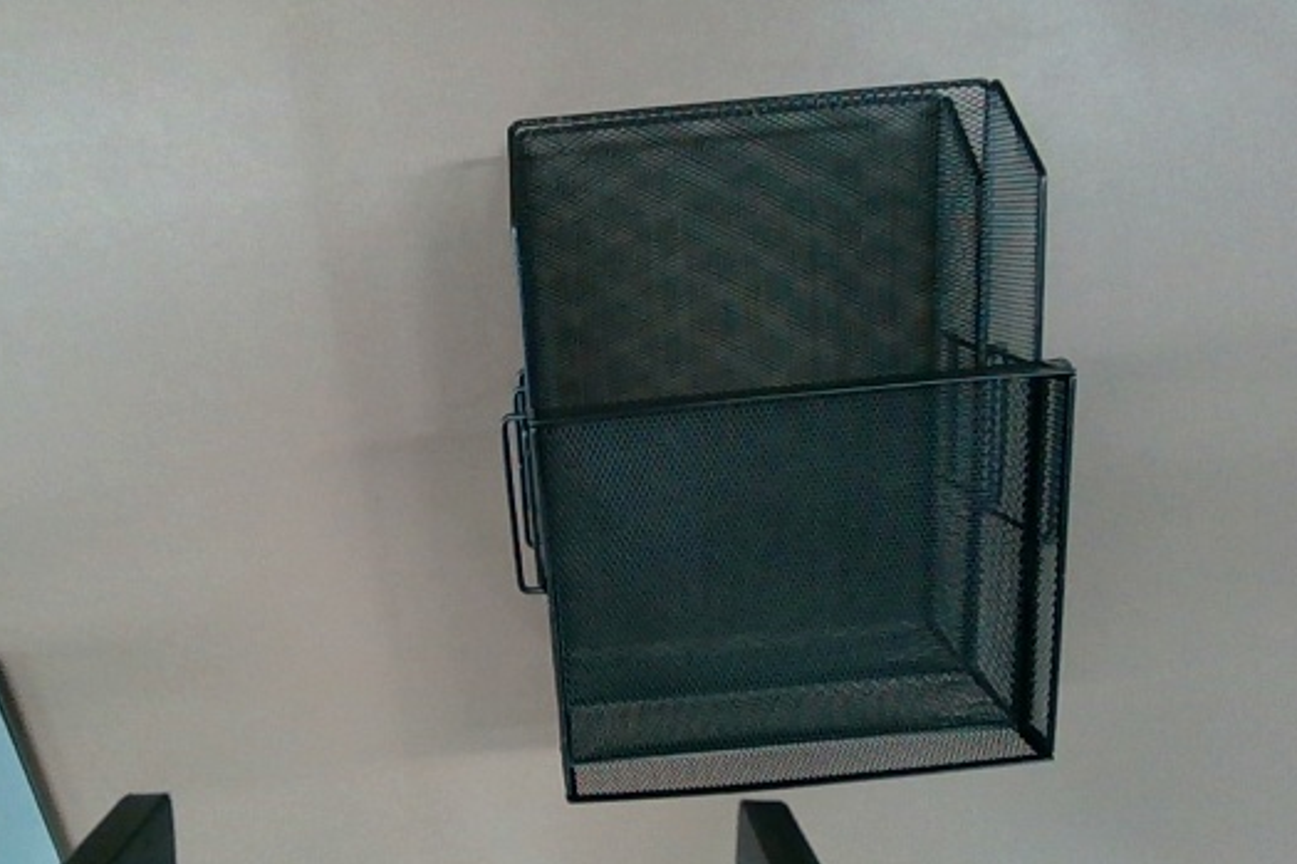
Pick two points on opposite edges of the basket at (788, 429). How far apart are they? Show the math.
Real span ≈ 36.8 cm
Edge pixels: (760, 99), (821, 779)
Apparent span = sqrt((821 - 760)^2 + (779 - 99)^2) = 683 px
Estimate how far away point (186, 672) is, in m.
0.630
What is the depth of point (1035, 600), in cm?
47.4
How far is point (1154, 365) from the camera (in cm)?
57.7
